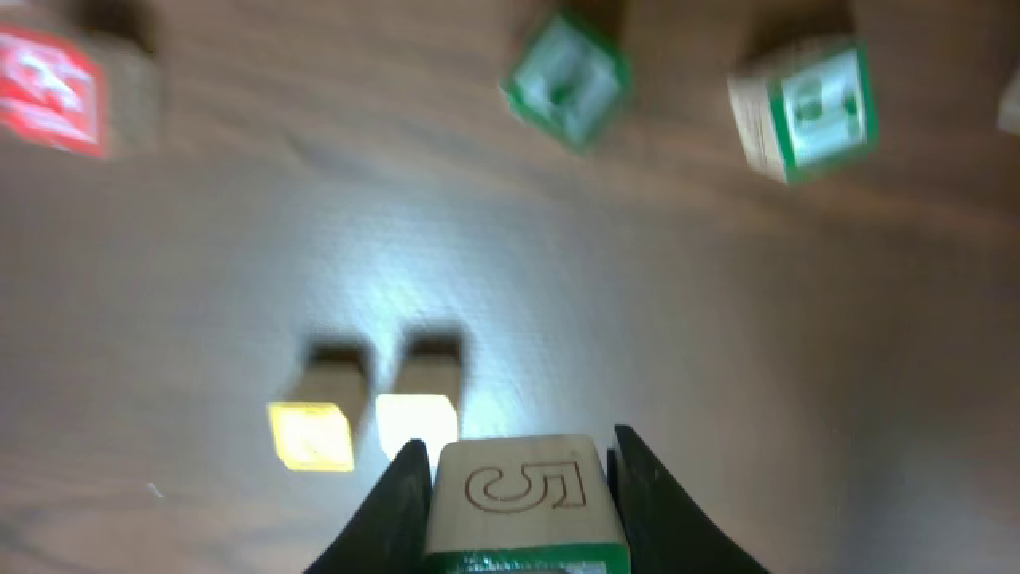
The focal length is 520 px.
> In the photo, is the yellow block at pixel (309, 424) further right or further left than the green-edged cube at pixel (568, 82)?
left
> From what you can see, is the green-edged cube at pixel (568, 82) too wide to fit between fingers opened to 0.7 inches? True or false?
true
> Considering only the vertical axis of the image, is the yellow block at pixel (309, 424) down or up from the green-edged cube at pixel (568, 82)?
down
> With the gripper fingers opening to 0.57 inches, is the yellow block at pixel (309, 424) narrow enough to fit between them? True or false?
false
